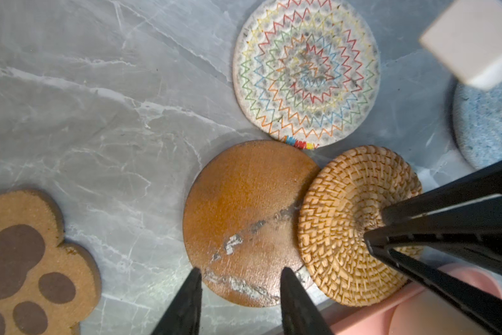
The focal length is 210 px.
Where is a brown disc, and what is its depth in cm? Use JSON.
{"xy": [248, 190], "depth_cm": 14.7}
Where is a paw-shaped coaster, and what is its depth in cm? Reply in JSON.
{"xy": [23, 283], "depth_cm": 14.3}
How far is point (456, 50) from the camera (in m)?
0.074
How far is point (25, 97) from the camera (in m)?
0.144
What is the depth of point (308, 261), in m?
0.144
